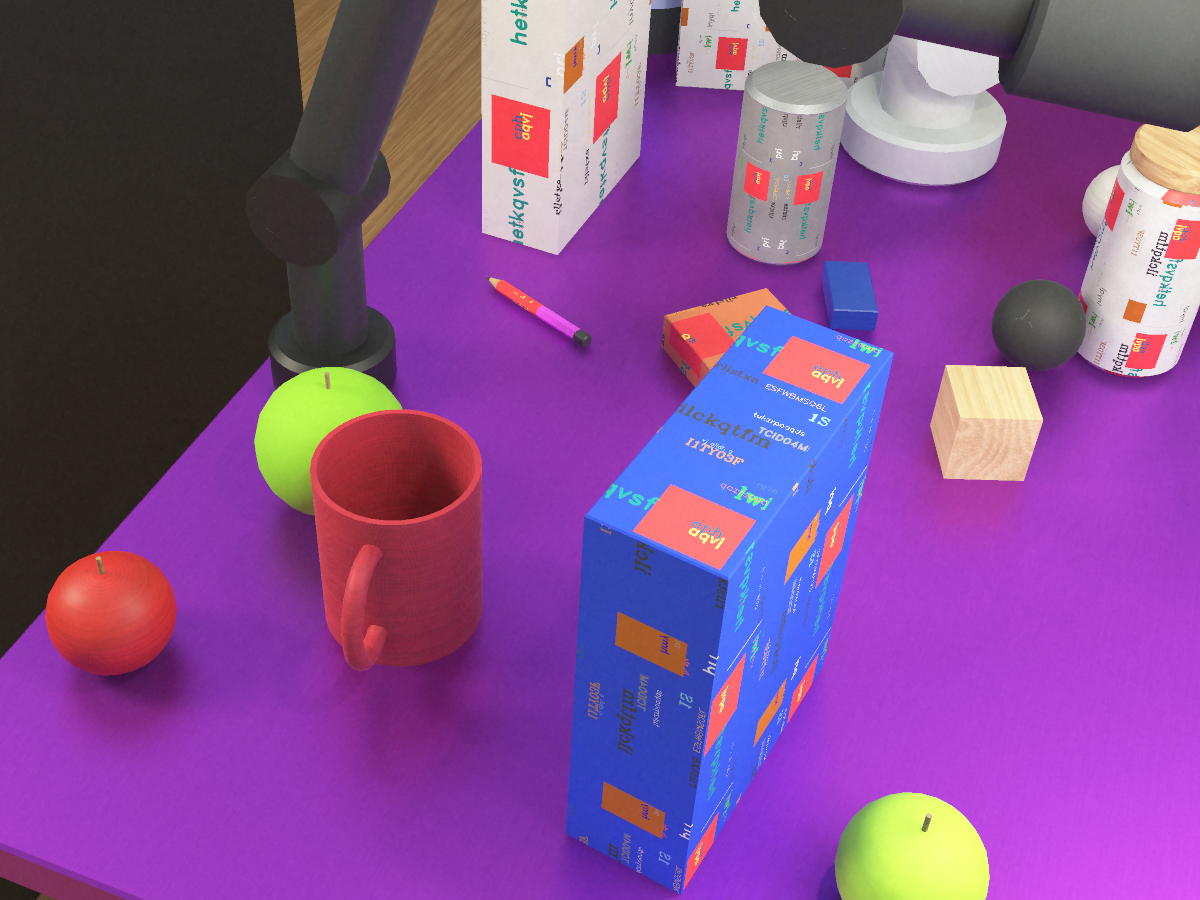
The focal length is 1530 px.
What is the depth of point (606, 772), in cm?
65.1
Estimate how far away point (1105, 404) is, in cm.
94.6
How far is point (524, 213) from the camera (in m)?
1.024
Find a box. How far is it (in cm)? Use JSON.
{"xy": [716, 589], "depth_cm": 54.7}
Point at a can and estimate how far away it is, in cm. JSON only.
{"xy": [785, 161], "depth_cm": 98.0}
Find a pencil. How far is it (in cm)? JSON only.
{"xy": [541, 312], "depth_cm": 97.6}
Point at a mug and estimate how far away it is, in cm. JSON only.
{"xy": [399, 556], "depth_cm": 71.3}
